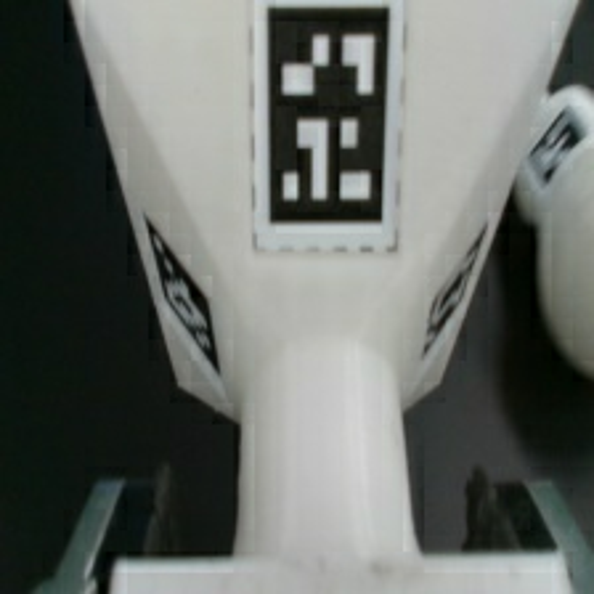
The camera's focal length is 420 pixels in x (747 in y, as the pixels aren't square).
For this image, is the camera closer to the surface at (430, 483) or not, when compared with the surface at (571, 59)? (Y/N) Y
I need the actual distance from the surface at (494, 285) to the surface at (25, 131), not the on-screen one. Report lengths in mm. about 274 millimetres
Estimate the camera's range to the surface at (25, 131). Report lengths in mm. about 253 millimetres
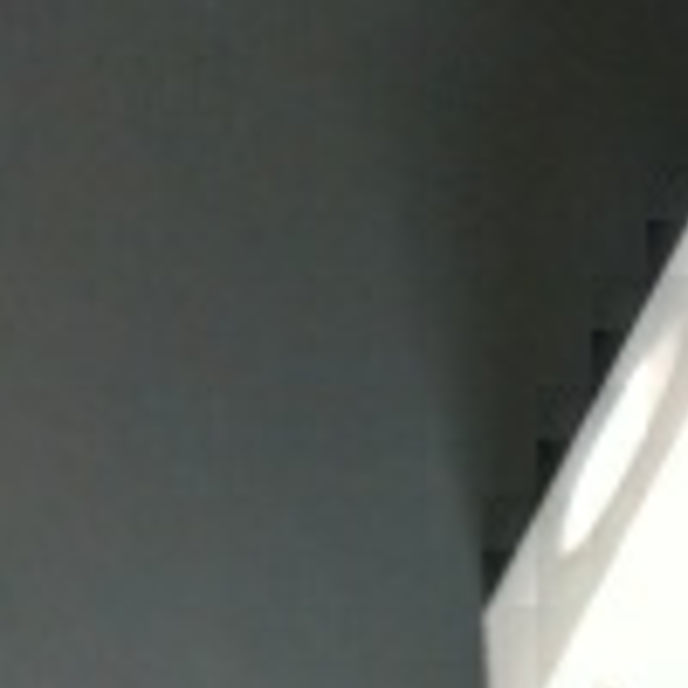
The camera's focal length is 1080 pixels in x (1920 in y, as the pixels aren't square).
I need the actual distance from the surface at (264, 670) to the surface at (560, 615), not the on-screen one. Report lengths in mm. about 61 millimetres
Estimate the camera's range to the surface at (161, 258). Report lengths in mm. about 169 millimetres
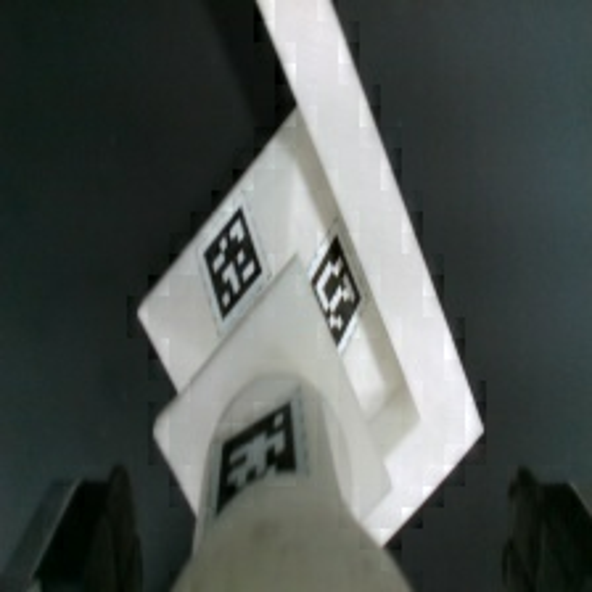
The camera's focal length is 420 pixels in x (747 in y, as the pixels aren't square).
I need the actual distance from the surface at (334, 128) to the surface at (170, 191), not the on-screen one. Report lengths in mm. about 76 millimetres
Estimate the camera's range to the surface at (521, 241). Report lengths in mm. about 195 millimetres
